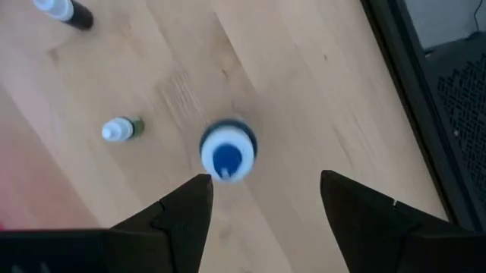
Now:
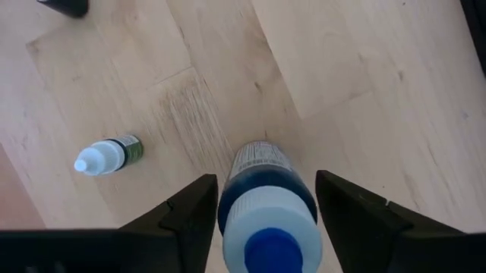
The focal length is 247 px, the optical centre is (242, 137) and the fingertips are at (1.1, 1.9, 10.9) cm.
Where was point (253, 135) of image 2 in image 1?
[224, 108]
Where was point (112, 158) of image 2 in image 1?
[125, 130]
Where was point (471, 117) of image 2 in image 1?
[375, 84]
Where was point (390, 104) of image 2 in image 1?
[319, 78]
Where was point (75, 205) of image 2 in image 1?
[94, 169]
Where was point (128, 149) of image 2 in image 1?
[134, 124]
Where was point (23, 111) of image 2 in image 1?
[48, 104]
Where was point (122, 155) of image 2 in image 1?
[131, 128]
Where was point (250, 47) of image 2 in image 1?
[216, 44]
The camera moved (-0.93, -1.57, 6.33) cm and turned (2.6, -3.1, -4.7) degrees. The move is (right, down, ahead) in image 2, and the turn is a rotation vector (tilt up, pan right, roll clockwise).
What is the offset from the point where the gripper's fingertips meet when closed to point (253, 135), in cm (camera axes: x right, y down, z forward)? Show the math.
Match in image 1: (224, 108)
Lens distortion: small
Without the rotation = (224, 108) rotated by (-2.6, 3.1, 4.7) degrees = (239, 119)
Parallax in y = 119 - 135 = -16 px
Pixels from centre = 119 - 137 = -18 px
Depth = (focal length * move down - pixels from centre * move ahead) / parallax = (247 * (-1.57) - (-18) * 6.33) / (-16) = (-387.79 - (-113.94)) / (-16) = -273.85 / (-16) = 17.1 cm
Right of the camera = (x - centre x) * depth / focal length = (253 - 242) * 17.1 / 247 = 0.8 cm
Down from the camera = (y - centre y) * depth / focal length = (135 - 137) * 17.1 / 247 = -0.1 cm
From the fingertips = (right, down, depth) - fingertips = (0.8, -0.1, 17.1) - (1.1, 1.9, 10.9) = (-0.3, -2.0, 6.2) cm
Is that point where the fingertips would close? no
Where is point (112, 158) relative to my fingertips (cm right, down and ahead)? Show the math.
Match in image 1: (125, 130)
Lens distortion: small
Without the rotation = (125, 130) rotated by (-2.6, 3.1, 4.7) degrees = (142, 132)
Parallax in x = 142 - 112 = 30 px
Pixels from centre = 142 - 242 = -100 px
Depth = (focal length * move right - pixels from centre * move ahead) / parallax = (247 * (-0.93) - (-100) * 6.33) / 30 = (-229.71 - (-633)) / 30 = 403.29 / 30 = 13.4 cm
Right of the camera = (x - centre x) * depth / focal length = (112 - 242) * 13.4 / 247 = -7.1 cm
Down from the camera = (y - centre y) * depth / focal length = (158 - 137) * 13.4 / 247 = 1.1 cm
From the fingertips = (right, down, depth) - fingertips = (-7.1, 1.1, 13.4) - (1.1, 1.9, 10.9) = (-8.2, -0.8, 2.5) cm
Is that point where the fingertips would close? no
